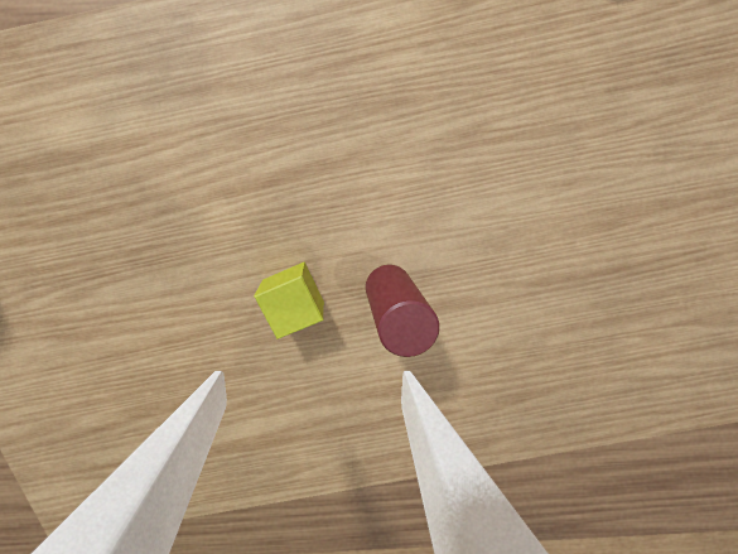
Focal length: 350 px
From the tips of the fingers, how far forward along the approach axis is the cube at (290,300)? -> 7.5 centimetres
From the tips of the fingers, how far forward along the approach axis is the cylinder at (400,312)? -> 4.2 centimetres
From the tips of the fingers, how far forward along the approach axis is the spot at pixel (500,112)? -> 11.4 centimetres
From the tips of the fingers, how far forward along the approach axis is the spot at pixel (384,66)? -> 11.3 centimetres
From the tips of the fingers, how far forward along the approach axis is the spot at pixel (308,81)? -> 11.1 centimetres
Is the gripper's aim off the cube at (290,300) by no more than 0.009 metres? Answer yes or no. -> No
